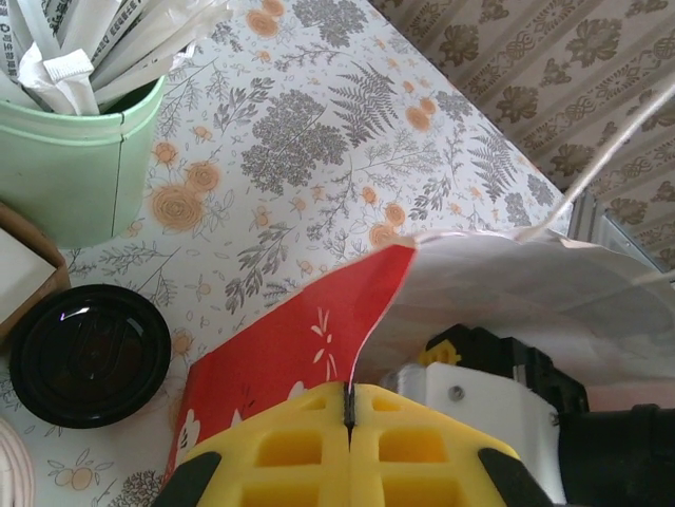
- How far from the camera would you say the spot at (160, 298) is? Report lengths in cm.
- 32.8 cm
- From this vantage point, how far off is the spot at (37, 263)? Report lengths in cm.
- 25.9 cm
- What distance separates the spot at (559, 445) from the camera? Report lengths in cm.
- 16.9 cm
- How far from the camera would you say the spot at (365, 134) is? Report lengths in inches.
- 20.3 in
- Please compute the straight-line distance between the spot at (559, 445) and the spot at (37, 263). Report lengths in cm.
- 30.7 cm
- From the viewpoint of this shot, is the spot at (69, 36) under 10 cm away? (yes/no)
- no
